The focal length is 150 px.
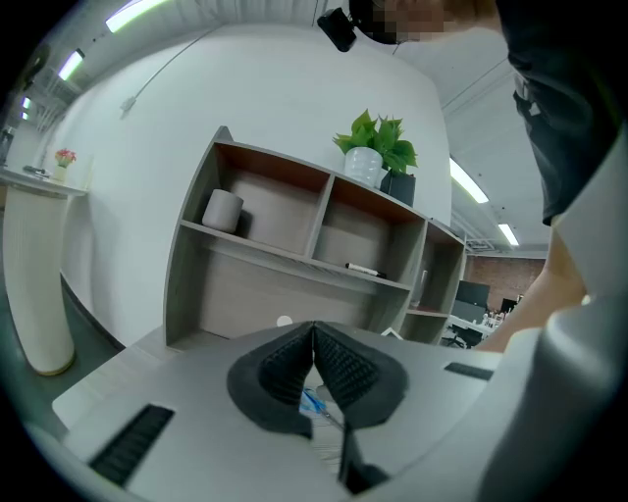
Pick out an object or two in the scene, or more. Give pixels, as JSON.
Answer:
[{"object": "scissors", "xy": [316, 403]}]

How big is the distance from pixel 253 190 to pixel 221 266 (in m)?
0.253

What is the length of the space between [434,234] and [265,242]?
0.582 m

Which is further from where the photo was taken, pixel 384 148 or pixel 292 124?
pixel 292 124

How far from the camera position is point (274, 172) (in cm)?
38.0

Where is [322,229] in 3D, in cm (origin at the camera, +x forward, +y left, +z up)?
(46.0, -3.2, 6.2)

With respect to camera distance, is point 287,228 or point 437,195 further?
point 437,195

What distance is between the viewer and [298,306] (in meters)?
0.450

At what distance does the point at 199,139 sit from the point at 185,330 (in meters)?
0.658

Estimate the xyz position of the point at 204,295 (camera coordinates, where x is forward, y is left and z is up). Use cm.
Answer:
(39.6, 33.9, -14.6)

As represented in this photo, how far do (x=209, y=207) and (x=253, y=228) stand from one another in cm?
15.0

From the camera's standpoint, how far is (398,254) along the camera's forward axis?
1.470 ft

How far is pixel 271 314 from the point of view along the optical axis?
17.19 inches

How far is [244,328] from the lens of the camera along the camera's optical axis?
42.1cm

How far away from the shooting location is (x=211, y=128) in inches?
15.54

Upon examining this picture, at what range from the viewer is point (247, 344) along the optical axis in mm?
69

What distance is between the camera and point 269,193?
17.04 inches
